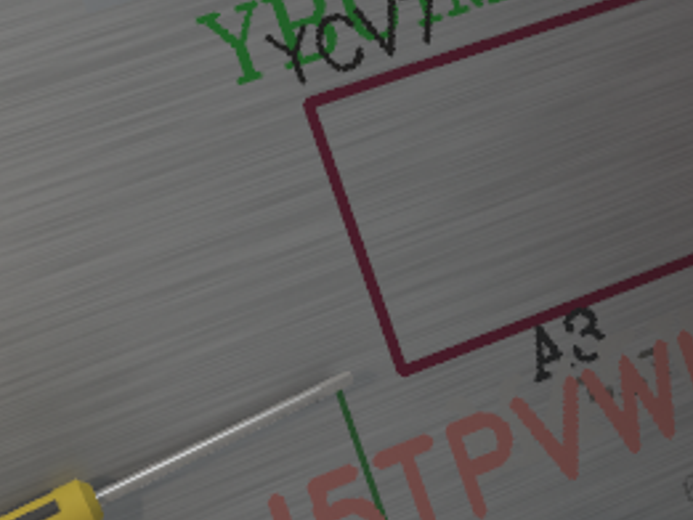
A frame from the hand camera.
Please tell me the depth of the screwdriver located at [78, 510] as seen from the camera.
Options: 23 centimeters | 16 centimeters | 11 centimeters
23 centimeters
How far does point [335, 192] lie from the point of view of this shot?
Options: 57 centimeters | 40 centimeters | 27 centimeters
27 centimeters
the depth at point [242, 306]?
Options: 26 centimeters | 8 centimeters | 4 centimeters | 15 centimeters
26 centimeters
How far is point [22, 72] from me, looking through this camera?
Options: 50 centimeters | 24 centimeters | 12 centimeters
24 centimeters
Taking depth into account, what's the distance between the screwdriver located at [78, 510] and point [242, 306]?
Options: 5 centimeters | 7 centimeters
7 centimeters
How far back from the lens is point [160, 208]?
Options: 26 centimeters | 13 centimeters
26 centimeters
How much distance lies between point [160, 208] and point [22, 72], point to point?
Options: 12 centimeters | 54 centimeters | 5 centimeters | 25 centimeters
5 centimeters
